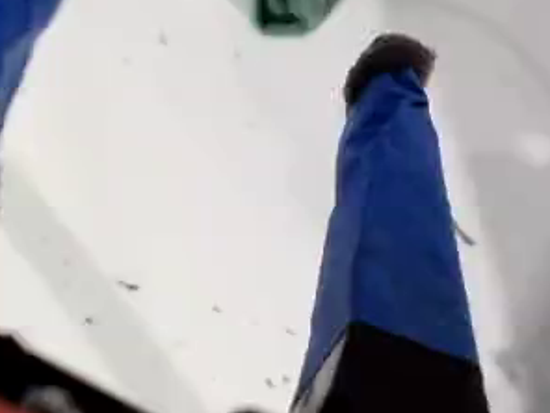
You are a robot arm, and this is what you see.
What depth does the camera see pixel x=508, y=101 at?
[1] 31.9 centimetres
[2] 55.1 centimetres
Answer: 1
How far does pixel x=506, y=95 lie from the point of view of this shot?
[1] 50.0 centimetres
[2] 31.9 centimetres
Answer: 2
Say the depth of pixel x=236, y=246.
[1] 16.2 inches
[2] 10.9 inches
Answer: 1
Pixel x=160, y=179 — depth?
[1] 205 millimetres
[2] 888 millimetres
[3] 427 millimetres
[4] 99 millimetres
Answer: 3
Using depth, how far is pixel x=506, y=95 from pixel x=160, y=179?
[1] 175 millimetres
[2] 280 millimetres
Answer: 1
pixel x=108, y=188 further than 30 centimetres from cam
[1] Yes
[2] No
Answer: 1
